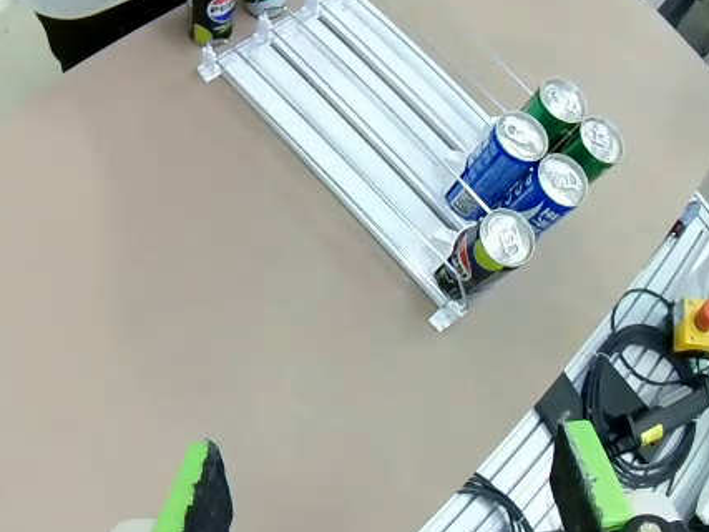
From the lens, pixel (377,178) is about 61.8 cm away.
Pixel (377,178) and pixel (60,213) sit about 32.2 cm from each other.
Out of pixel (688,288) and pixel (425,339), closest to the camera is pixel (425,339).
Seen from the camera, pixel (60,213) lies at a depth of 53.7 cm.
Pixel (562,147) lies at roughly 56.6 cm from the camera.
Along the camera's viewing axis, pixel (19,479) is 45.3 cm out.
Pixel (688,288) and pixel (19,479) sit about 94.0 cm from each other.
